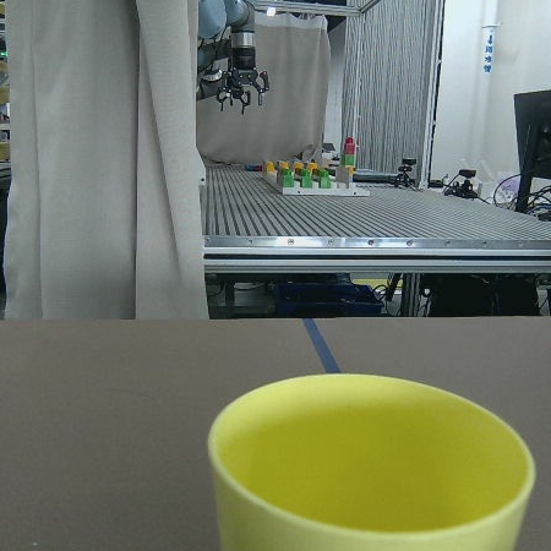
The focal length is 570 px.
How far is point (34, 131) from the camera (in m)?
0.92
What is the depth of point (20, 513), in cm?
24.1
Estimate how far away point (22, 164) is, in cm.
94.1
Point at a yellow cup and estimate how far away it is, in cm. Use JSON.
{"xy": [392, 483], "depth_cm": 18.2}
